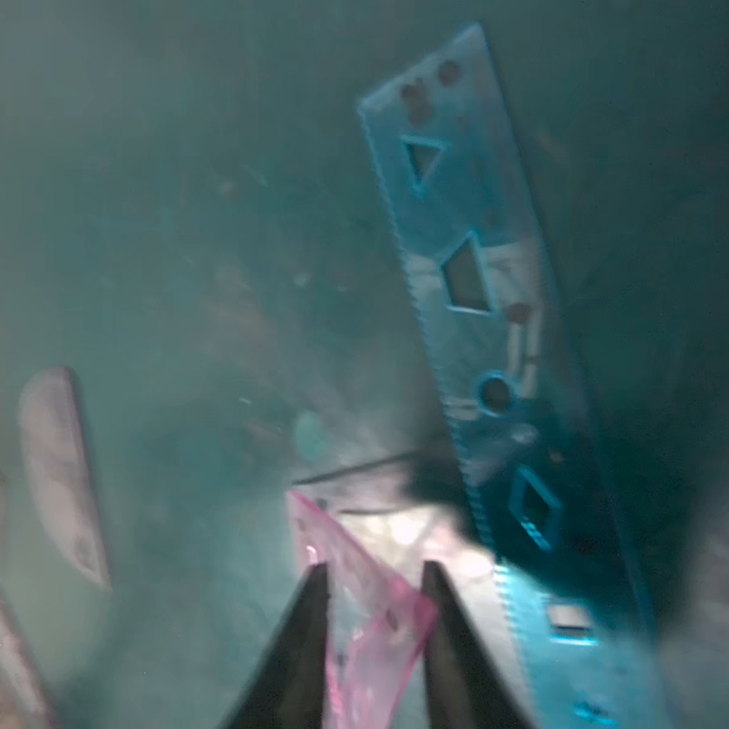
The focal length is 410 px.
Input: in the cam frame, jaws up or down toward the pink set square
Output: That's a move down.
Input: Which direction and how far sideways to align the fingertips with the pink set square (cm)?
Output: Around 0.5 cm to the left.
Input: Along the hand's own axes, what displacement gets it to the blue ruler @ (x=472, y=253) (cm)?
Output: Estimate: 2.1 cm to the right, 6.6 cm up and 3.3 cm forward.
Input: how far ahead of the gripper tips is the pink set square along its axis
(Unit: cm)
Output: 1.7 cm more.
